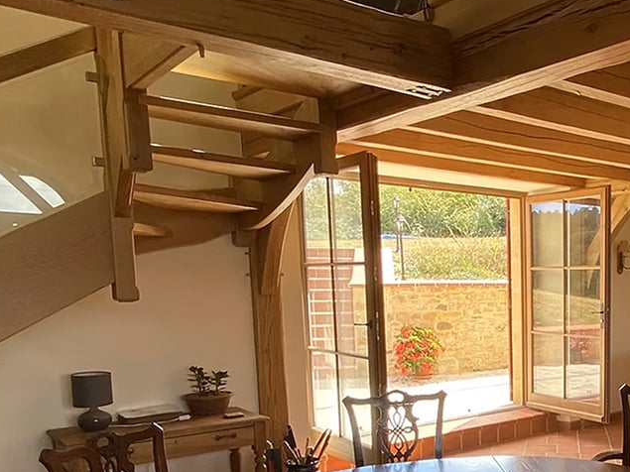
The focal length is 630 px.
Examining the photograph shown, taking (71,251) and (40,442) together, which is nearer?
(71,251)

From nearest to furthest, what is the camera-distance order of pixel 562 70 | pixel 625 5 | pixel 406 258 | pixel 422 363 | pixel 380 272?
1. pixel 625 5
2. pixel 562 70
3. pixel 380 272
4. pixel 422 363
5. pixel 406 258

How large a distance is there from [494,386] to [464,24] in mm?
5442

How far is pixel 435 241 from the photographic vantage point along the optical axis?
9.11 metres

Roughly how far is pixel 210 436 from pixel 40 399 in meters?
0.88

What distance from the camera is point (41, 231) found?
2.96 metres

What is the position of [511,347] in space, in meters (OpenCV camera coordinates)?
(1.91, 1.08, 5.87)

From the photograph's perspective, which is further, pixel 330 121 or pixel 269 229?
pixel 269 229

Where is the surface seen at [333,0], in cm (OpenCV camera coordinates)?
(9, -71, 214)

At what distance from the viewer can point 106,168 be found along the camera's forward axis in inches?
120

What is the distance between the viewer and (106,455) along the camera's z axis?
2.28 m

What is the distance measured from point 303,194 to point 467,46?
87.5 inches

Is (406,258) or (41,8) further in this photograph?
(406,258)

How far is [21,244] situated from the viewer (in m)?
2.92

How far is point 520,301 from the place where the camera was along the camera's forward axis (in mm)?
5845

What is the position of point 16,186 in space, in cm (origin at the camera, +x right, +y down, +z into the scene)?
(-120, -17, 317)

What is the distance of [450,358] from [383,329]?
185 inches

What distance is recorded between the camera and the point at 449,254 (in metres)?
9.19

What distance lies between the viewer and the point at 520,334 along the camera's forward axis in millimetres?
5802

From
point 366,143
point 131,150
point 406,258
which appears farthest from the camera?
point 406,258

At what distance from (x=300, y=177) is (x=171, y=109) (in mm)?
651

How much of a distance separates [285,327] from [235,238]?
26.2 inches

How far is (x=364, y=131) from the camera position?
9.99 feet
